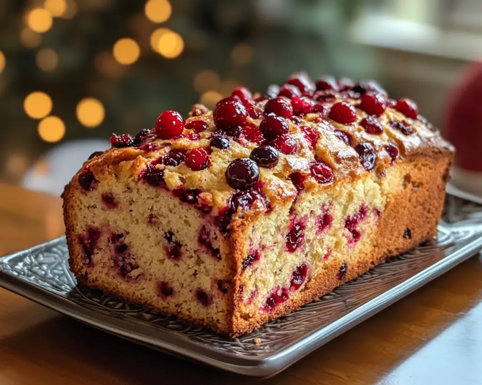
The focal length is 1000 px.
The sliced cranberry bread is roughly 0.11 metres across.
The whole cranberry on top @ (x=169, y=124) has a depth from the camera of 0.49 metres.
From one end to the other, the sliced cranberry bread is roughly 0.20 metres.
The actual distance between the dark cranberry @ (x=242, y=174) and the whole cranberry on top @ (x=169, y=124) is close to 0.06 metres.
Along the camera's viewing axis, the sliced cranberry bread is 0.46 metres out.
